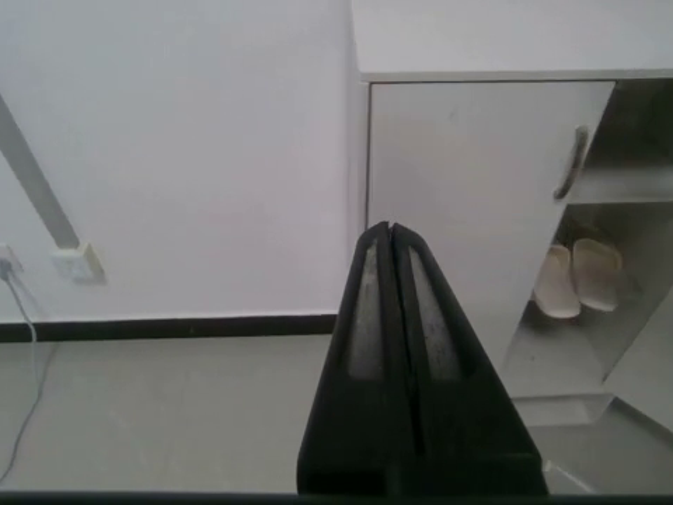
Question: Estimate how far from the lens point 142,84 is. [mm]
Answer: ~713 millimetres

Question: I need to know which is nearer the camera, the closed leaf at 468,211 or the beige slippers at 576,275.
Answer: The closed leaf

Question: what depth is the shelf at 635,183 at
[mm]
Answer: ~638 millimetres

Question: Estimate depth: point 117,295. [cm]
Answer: ~102.7 centimetres

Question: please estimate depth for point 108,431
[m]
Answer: ~0.968 metres

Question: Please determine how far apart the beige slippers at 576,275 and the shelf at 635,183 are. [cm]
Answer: ~19.1 centimetres

